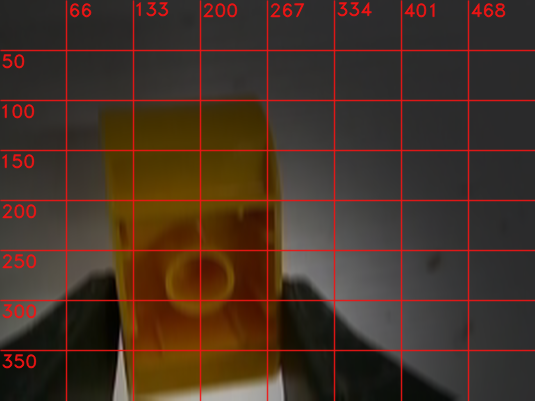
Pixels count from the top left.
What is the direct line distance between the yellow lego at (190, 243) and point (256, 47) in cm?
6.5 cm
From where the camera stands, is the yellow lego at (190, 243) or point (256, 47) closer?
the yellow lego at (190, 243)
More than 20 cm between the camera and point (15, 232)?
no
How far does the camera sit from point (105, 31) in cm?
16.3 cm
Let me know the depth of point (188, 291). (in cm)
13.5 cm
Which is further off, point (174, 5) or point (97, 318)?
point (174, 5)
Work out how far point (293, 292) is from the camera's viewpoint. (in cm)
13.0 cm
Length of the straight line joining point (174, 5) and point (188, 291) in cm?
7.2 cm
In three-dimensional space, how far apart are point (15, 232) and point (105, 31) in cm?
5.3 cm
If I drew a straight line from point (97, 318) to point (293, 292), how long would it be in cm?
3.6 cm
